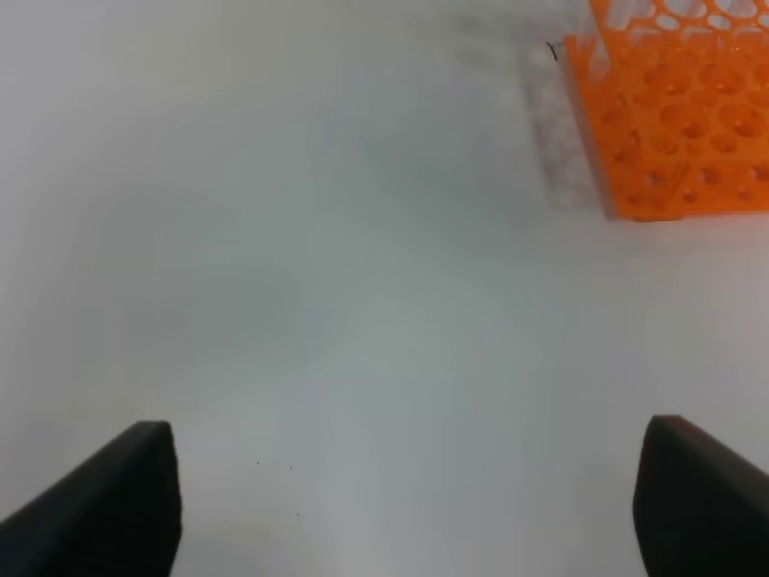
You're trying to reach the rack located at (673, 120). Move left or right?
Right.
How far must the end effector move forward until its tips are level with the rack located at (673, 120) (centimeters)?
31.4 centimeters.
